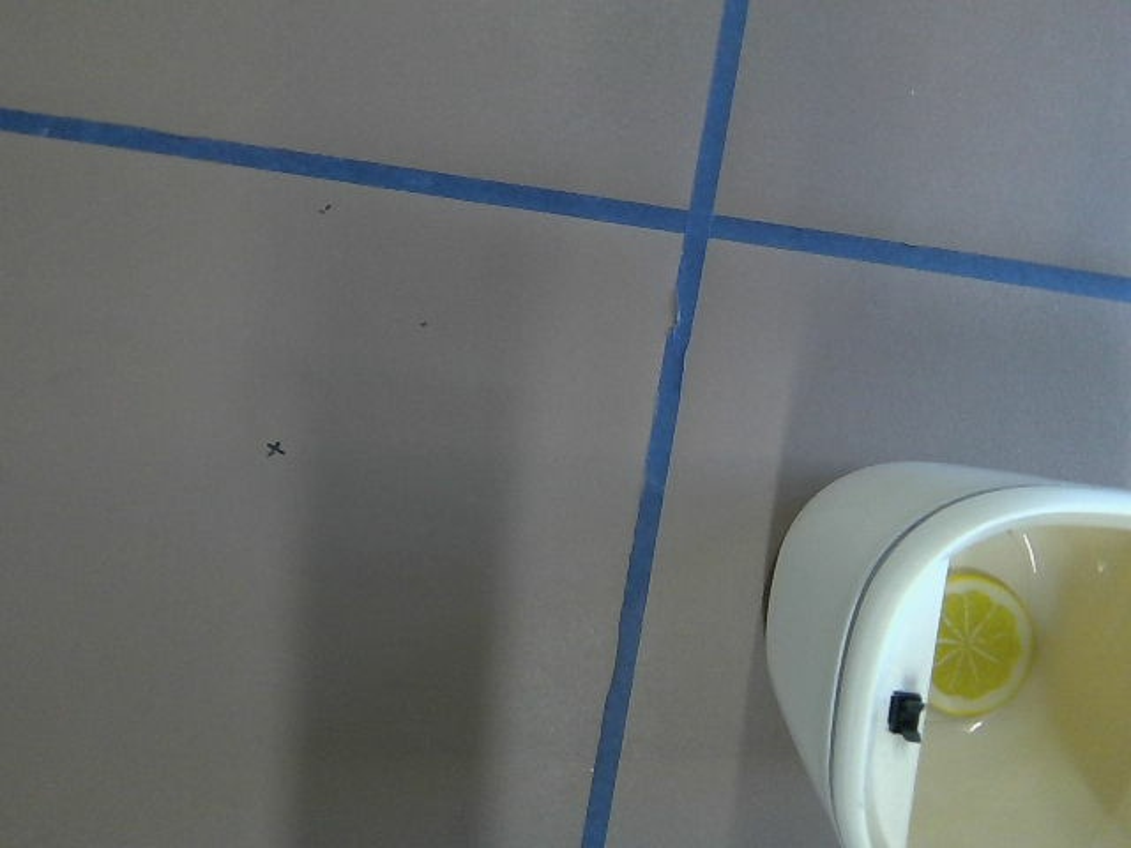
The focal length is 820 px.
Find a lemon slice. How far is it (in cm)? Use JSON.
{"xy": [976, 642], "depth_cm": 35.0}
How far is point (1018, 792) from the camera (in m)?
0.34
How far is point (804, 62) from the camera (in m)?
0.34
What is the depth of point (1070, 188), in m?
0.34
